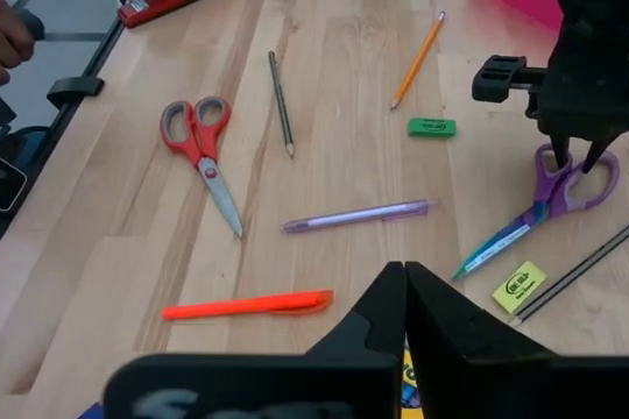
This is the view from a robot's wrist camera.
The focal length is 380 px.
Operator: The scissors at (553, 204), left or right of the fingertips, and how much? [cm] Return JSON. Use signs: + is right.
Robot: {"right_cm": 15.7}
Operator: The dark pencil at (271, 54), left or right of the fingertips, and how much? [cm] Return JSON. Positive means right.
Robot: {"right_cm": -12.6}
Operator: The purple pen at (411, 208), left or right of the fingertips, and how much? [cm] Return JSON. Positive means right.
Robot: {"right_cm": 3.1}
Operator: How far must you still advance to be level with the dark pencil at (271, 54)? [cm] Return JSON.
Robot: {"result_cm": 40.5}
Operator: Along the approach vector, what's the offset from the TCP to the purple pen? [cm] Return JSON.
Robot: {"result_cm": 22.3}
